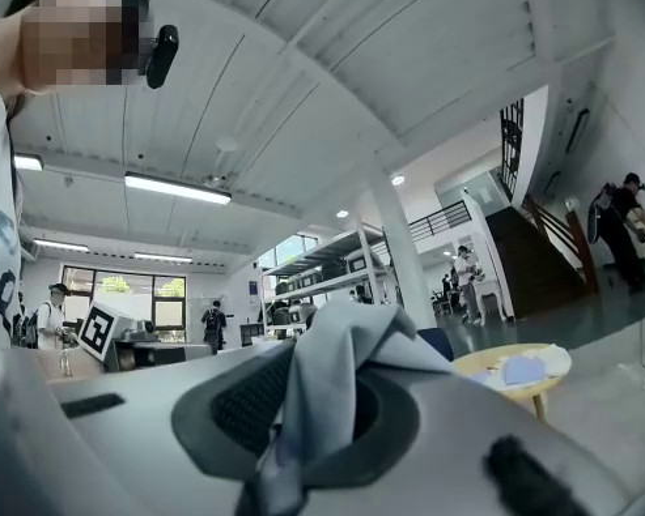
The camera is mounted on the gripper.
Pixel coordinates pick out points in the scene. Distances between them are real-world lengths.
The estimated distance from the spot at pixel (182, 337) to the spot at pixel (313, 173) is 5.55 m.
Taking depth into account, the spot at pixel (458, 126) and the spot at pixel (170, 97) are 2.85 m apart.
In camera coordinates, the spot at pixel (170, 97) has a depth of 1.07 m.
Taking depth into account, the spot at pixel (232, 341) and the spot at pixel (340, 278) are 4.75 m apart.
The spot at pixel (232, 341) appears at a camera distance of 5.17 m.
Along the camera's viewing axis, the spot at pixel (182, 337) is 4.61 m out.
